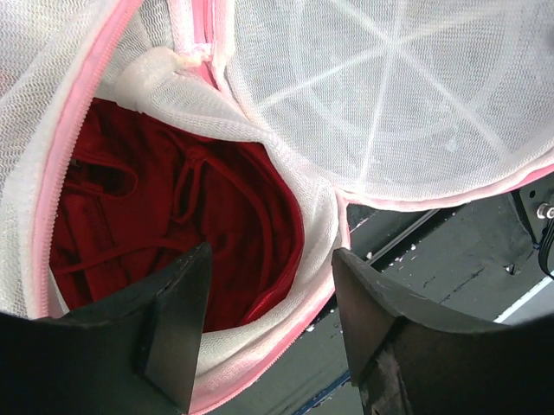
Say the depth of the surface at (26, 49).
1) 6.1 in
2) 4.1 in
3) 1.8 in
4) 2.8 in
2
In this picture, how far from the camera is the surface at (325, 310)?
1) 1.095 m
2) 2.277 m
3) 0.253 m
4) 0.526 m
3
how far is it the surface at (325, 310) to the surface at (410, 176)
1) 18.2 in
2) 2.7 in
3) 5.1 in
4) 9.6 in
3
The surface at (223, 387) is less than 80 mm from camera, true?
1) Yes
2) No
2
